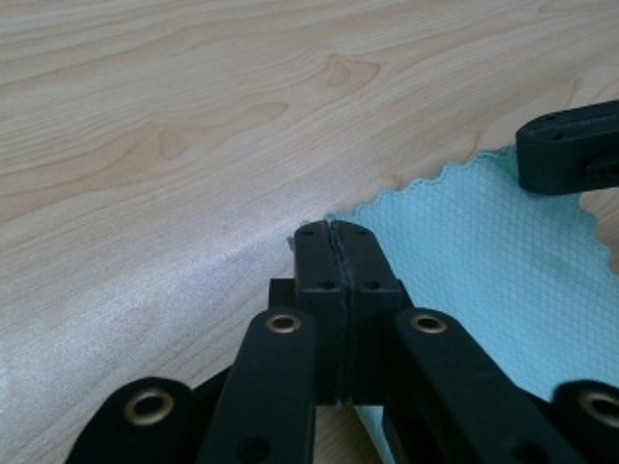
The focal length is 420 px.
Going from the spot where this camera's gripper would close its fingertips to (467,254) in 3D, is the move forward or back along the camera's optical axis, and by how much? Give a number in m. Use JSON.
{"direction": "forward", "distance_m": 0.044}

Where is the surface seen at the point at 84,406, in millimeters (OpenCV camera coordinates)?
(-63, 49, 114)

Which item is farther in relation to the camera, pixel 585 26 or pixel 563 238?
pixel 585 26

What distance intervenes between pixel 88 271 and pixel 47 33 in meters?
0.12

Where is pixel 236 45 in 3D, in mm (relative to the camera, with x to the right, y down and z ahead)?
(-36, -93, 208)

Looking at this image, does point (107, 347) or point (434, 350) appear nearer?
point (434, 350)

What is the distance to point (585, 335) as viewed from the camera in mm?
165

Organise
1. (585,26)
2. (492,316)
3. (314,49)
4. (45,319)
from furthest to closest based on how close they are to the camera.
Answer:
(585,26) → (314,49) → (492,316) → (45,319)

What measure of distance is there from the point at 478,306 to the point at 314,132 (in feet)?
0.33

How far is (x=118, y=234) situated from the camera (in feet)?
0.46

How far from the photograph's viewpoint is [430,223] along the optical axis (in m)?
0.16

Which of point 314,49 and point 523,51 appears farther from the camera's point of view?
point 523,51

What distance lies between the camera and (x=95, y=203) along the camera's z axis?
0.475 ft

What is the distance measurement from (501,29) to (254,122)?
0.20 meters

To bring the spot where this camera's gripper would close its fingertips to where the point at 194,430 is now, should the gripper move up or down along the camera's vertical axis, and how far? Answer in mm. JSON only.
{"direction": "down", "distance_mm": 19}

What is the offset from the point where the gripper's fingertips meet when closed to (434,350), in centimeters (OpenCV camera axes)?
(1.5, 1.0, -4.9)

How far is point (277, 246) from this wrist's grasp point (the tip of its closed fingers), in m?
0.05

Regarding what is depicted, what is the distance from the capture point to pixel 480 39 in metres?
0.27

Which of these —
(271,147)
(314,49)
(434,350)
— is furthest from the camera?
(314,49)

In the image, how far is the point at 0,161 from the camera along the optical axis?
0.469 ft

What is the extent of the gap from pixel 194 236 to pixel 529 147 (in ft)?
0.39

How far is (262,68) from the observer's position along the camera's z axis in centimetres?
20.4

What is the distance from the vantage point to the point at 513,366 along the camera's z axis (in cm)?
15.3

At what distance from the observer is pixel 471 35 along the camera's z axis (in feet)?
0.90

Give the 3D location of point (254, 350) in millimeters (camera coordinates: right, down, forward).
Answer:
(-9, 18, 65)

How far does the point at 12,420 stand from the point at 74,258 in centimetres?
4.9

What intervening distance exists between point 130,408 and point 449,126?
0.676 ft
